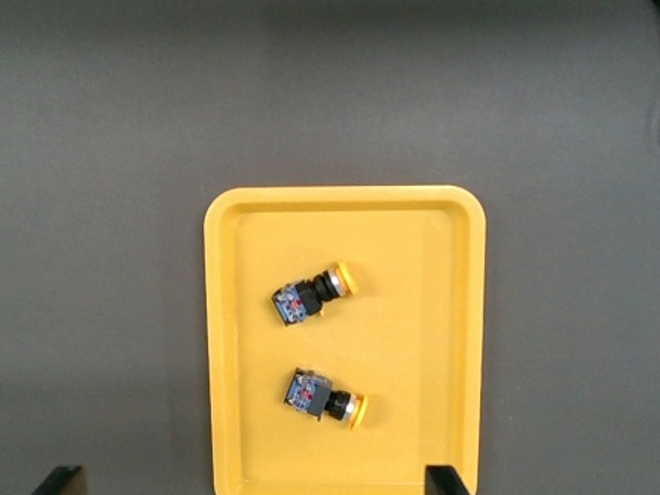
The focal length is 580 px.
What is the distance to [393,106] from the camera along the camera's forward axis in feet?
1.879

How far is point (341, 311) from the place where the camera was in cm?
58.4

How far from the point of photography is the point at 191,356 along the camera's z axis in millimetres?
584

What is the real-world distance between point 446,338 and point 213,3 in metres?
0.401

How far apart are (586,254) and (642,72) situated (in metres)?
0.179

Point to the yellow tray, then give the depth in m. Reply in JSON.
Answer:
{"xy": [427, 253], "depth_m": 0.582}

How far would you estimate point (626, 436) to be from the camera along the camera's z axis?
0.602 metres

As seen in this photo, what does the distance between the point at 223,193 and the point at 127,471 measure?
0.318 meters

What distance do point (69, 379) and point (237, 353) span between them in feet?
0.602

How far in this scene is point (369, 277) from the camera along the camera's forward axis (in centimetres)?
58.2

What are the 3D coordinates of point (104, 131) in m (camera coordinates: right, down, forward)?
(-0.226, -0.116, 0.566)

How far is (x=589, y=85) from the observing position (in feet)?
1.894

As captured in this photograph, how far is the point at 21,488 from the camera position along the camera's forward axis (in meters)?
0.587

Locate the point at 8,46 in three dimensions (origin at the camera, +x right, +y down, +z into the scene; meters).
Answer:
(-0.321, -0.201, 0.558)

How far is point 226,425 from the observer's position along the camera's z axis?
56.8 cm
